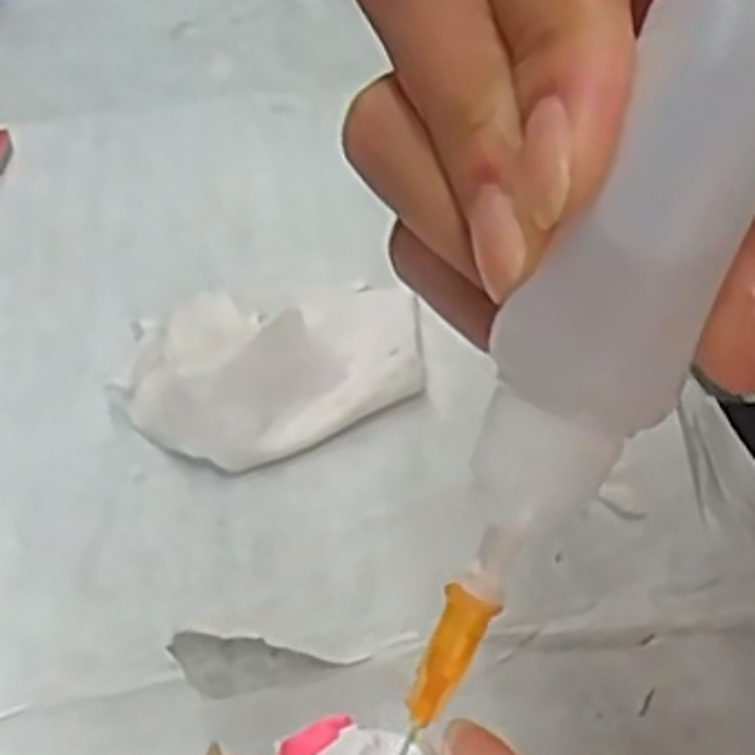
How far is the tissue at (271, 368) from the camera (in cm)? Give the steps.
Opposite edges: (121, 393), (423, 372)
Physical size ≈ 7.1 cm
Size in the image = √((423 − 121)² + (393 − 372)²) = 303 px
Focal length ≈ 1240 px
Distance from the camera = focal length × physical size ÷ size in the image = 1240 × 7.1 ÷ 303 = 29.1 cm
